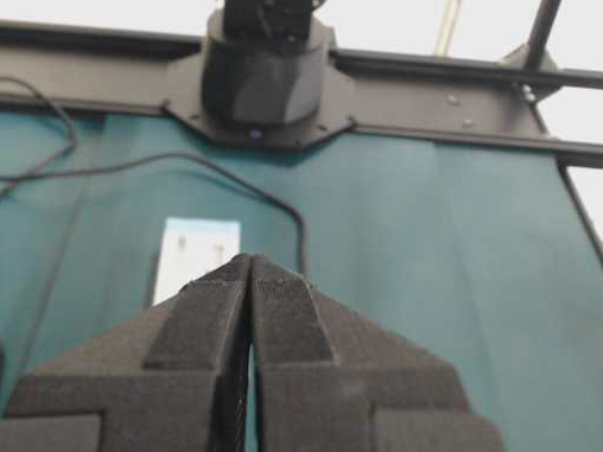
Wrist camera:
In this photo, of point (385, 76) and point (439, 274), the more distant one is point (385, 76).
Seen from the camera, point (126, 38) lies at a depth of 900 mm.
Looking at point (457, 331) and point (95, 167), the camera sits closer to point (457, 331).
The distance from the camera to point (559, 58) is 991 mm.
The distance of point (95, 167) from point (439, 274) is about 328 mm.
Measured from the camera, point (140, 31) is 911 mm away.
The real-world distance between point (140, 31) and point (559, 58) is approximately 533 mm.
